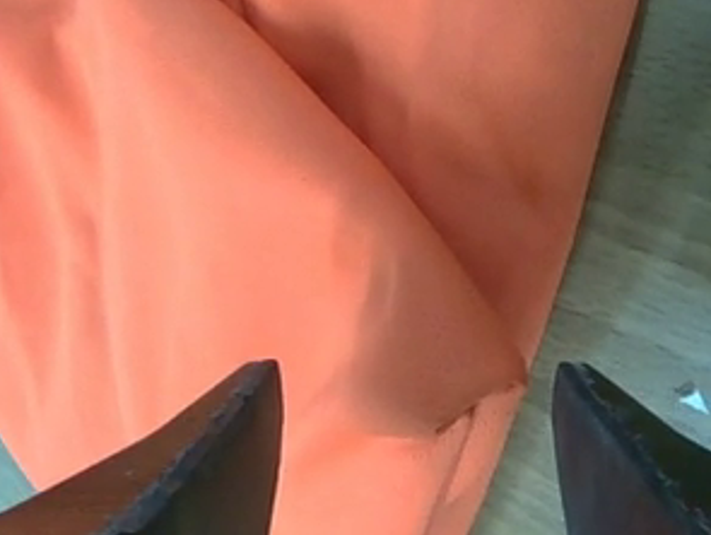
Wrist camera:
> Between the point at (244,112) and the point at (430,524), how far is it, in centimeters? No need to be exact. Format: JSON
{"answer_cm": 9}
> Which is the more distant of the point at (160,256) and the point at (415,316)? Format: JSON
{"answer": "point at (160,256)"}
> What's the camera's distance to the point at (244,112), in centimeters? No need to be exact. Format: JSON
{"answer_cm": 19}
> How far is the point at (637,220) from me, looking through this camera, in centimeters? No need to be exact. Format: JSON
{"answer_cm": 18}
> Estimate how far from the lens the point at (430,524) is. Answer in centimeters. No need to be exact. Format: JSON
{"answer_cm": 19}
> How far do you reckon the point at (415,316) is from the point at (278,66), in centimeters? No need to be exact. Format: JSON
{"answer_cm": 6}
